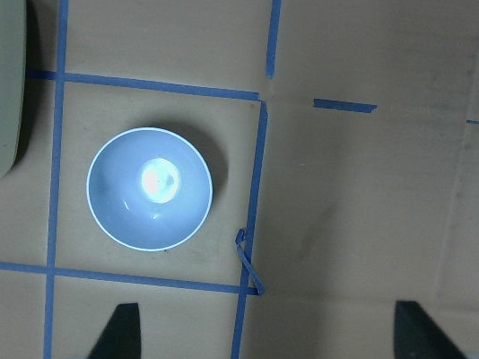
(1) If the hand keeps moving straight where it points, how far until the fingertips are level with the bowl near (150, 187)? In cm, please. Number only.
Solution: 33.4
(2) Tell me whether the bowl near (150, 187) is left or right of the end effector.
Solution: left
